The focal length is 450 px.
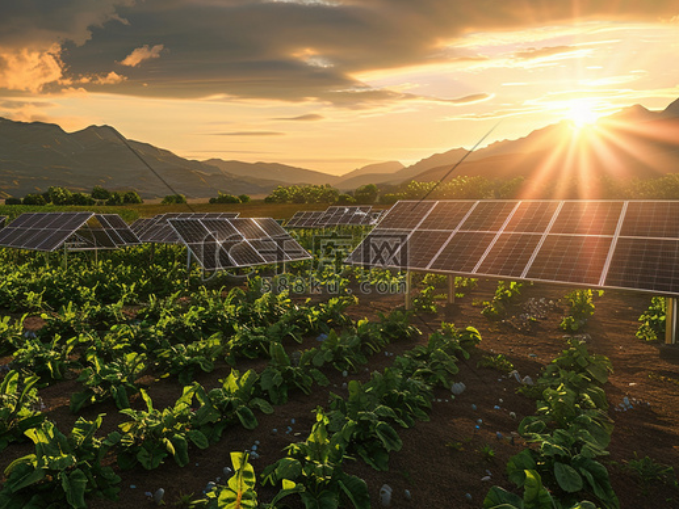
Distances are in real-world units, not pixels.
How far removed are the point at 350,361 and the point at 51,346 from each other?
607 centimetres

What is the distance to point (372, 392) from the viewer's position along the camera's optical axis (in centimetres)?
694

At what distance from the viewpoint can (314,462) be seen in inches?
192

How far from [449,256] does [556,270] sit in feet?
10.1

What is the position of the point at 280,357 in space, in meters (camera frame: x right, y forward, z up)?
(-1.09, 8.01, -1.87)

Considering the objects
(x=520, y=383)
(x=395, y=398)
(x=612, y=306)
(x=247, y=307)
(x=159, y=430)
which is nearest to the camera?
(x=159, y=430)

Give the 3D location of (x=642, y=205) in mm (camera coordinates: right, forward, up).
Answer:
(9008, 14275, 1460)

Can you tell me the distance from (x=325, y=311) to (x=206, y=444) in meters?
6.68

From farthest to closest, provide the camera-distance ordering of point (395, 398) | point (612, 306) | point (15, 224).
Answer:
point (15, 224) > point (612, 306) > point (395, 398)

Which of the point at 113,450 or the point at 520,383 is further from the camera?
the point at 520,383

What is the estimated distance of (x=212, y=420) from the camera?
6170mm

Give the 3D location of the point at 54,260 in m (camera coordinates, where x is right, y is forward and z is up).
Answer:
(-17.49, 26.05, -0.37)

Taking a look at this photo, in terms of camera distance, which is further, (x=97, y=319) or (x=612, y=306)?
(x=612, y=306)

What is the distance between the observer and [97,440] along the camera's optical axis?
5187 millimetres

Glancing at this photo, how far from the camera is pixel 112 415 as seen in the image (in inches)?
284

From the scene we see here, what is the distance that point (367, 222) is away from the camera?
5412 centimetres

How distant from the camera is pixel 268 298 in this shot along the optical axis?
1270cm

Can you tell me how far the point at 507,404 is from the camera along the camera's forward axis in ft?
26.3

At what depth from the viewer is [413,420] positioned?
270 inches

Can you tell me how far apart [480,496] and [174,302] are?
10475 mm

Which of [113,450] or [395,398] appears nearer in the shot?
[113,450]

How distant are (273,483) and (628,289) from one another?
9665 mm

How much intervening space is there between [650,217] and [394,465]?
38.6 ft
